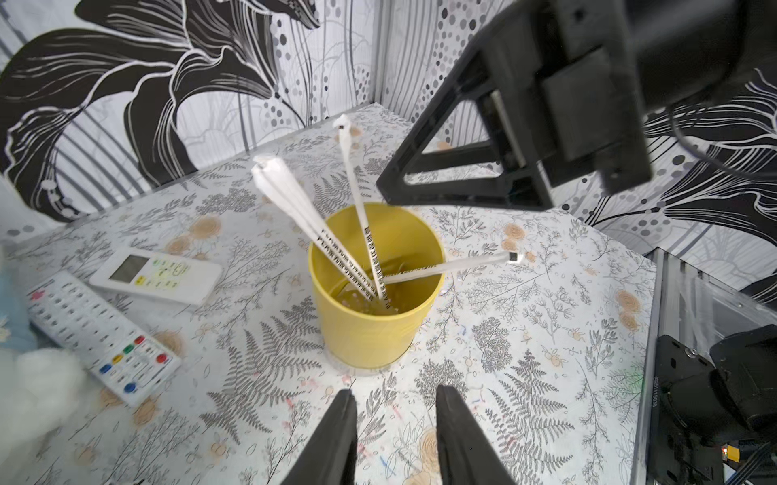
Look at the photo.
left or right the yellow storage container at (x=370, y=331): left
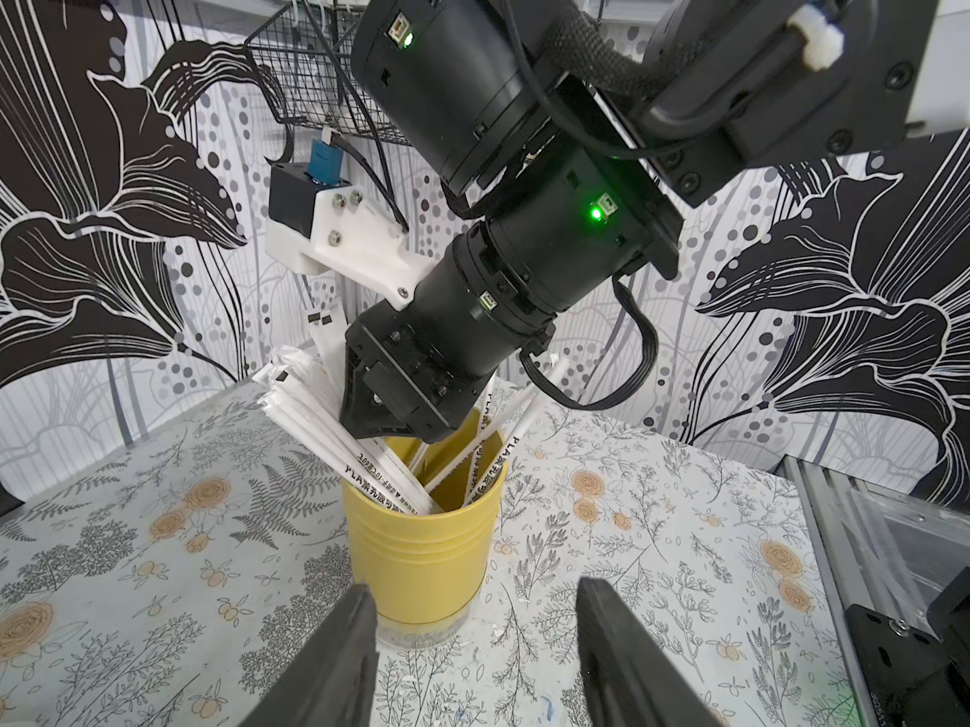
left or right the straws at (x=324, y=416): left
